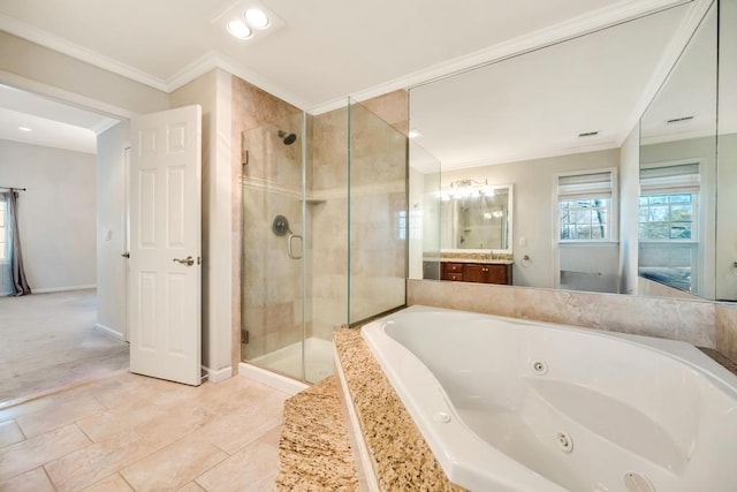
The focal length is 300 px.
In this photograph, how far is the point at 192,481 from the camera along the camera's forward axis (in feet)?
4.21

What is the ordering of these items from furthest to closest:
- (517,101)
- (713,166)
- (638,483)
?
(517,101) → (713,166) → (638,483)

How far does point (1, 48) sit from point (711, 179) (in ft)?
13.0

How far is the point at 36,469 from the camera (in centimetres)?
134

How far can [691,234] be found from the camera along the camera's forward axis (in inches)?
58.6

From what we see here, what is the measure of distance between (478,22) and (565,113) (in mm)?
758

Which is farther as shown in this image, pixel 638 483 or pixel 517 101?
pixel 517 101

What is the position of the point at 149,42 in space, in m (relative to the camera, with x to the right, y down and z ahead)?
(-1.48, -1.37, 2.02)

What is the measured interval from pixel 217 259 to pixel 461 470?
2135mm

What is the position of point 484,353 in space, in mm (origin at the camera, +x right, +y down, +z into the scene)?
(655, 606, 1697)

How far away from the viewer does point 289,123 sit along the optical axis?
2604 millimetres

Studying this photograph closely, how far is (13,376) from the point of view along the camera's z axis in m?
2.24

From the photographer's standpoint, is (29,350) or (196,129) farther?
(29,350)

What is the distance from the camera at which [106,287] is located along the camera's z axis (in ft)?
10.9

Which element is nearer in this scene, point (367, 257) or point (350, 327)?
point (350, 327)

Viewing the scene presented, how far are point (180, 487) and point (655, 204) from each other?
2.62 m

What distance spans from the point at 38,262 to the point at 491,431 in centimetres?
777

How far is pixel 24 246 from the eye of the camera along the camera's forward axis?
5328 mm

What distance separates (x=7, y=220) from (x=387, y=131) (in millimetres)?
6957

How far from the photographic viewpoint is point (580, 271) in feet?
5.81

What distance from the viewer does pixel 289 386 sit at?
208cm

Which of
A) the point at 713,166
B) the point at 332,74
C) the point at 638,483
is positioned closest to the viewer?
the point at 638,483

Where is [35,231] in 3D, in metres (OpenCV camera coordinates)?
(-6.03, -0.27, 5.43)
